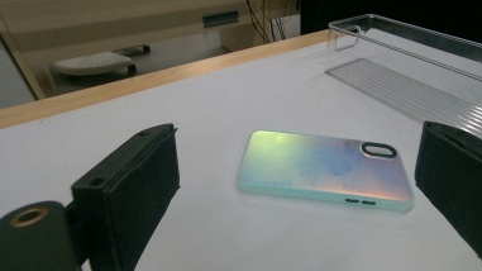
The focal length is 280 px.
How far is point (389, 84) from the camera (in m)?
0.386
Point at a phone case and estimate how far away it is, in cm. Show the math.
Pixel: (325, 171)
Edges: (242, 159), (408, 179)
Apparent span = √((408 − 242)² + (179 − 159)²) = 167 px
Actual span ≈ 14.7 cm
Depth = focal length × actual span ÷ apparent span = 280 × 14.7 ÷ 167 = 24.6 cm
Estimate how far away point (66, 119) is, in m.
0.317
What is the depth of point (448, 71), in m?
0.333
